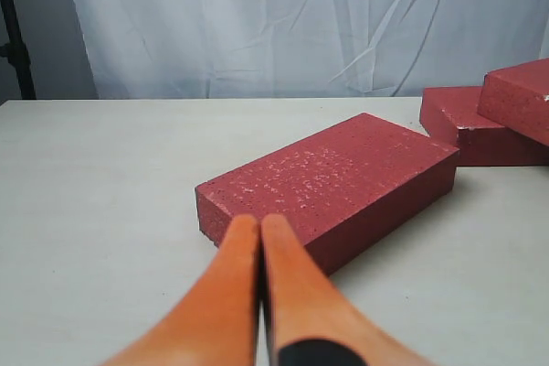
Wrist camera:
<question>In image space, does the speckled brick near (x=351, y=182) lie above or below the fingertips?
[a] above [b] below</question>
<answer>[a] above</answer>
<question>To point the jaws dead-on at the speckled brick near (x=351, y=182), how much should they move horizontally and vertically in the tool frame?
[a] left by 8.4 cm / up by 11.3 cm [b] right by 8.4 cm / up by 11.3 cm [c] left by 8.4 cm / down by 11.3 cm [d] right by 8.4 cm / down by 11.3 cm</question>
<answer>[d] right by 8.4 cm / down by 11.3 cm</answer>
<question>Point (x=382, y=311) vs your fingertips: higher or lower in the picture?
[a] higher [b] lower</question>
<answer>[b] lower</answer>
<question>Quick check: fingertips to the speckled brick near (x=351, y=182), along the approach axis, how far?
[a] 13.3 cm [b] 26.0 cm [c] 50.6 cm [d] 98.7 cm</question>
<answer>[b] 26.0 cm</answer>
